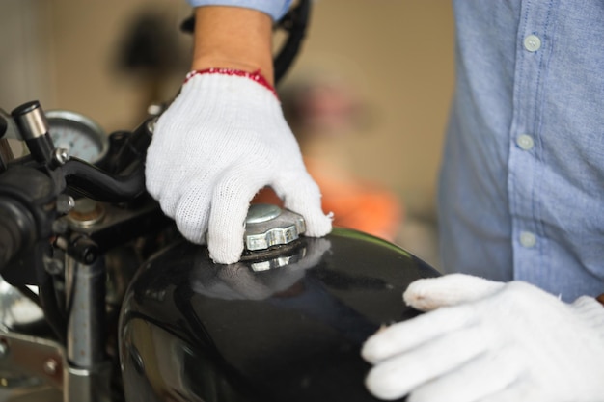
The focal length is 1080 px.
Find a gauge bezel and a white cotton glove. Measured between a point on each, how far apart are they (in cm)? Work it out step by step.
Gauge bezel: at (84, 122), depth: about 95.3 cm
White cotton glove: at (227, 162), depth: about 91.5 cm
Gap across the image: about 13.4 cm
Depth gap = 95.3 - 91.5 = 3.8 cm
Straight-line distance = sqrt(gap across the image^2 + depth gap^2) = sqrt(13.4^2 + 3.8^2) = 13.9 cm
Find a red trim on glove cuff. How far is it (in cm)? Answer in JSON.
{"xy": [234, 72], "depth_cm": 98.3}
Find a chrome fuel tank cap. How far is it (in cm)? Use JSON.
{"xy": [271, 227], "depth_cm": 87.2}
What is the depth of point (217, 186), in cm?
88.1
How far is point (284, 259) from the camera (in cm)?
85.5
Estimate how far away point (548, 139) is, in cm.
100.7
